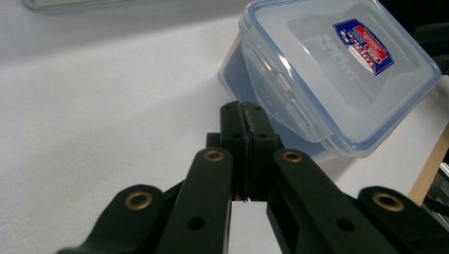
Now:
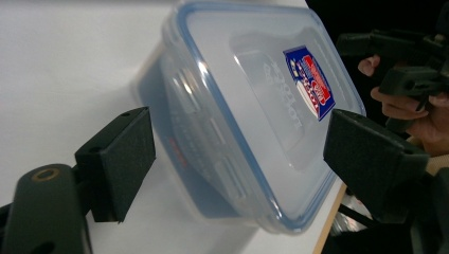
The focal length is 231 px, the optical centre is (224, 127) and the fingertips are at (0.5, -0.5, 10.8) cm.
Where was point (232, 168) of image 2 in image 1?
[299, 107]
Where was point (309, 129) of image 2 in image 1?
[365, 81]
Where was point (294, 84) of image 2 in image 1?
[346, 48]
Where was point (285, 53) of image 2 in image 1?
[335, 26]
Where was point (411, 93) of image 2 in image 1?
out of view
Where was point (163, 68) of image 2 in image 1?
[242, 49]
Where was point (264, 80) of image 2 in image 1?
[317, 47]
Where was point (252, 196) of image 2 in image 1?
[317, 123]
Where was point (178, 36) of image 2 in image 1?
[250, 25]
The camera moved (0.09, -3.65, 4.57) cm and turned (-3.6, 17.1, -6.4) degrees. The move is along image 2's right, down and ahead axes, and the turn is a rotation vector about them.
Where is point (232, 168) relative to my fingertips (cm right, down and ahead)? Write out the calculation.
Match in image 1: (299, 107)
Lens distortion: small
With the camera's turn undone = (299, 107) rotated by (3.6, -17.1, 6.4) degrees = (230, 98)
Shift in y = 98 − 168 = -70 px
Pixels from centre = 98 − 127 = -29 px
Depth = (focal length × move down − pixels from centre × move ahead) ÷ shift = (231 × (-3.65) − (-29) × 4.57) ÷ (-70) = (-843.15 − (-132.53)) ÷ (-70) = -710.62 ÷ (-70) = 10.2 cm
Right of the camera = (x − centre x) × depth ÷ focal length = (232 − 224) × 10.2 ÷ 231 = 0.4 cm
Down from the camera = (y − centre y) × depth ÷ focal length = (168 − 127) × 10.2 ÷ 231 = 1.8 cm
Offset = (right, down, depth) − fingertips = (0.4, 1.8, 10.2) − (0.5, -0.5, 10.8) = (-0.1, 2.3, -0.6) cm
Between the fingers? no
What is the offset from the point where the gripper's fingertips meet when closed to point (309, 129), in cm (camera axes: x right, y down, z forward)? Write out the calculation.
Match in image 1: (365, 81)
Lens distortion: small
With the camera's turn undone = (365, 81) rotated by (3.6, -17.1, 6.4) degrees = (288, 83)
Shift in y = 83 − 129 = -46 px
Pixels from centre = 83 − 127 = -44 px
Depth = (focal length × move down − pixels from centre × move ahead) ÷ shift = (231 × (-3.65) − (-44) × 4.57) ÷ (-46) = (-843.15 − (-201.08)) ÷ (-46) = -642.07 ÷ (-46) = 14.0 cm
Right of the camera = (x − centre x) × depth ÷ focal length = (309 − 224) × 14.0 ÷ 231 = 5.2 cm
Down from the camera = (y − centre y) × depth ÷ focal length = (129 − 127) × 14.0 ÷ 231 = 0.1 cm
Offset = (right, down, depth) − fingertips = (5.2, 0.1, 14.0) − (0.5, -0.5, 10.8) = (4.7, 0.6, 3.2) cm
Between the fingers? no
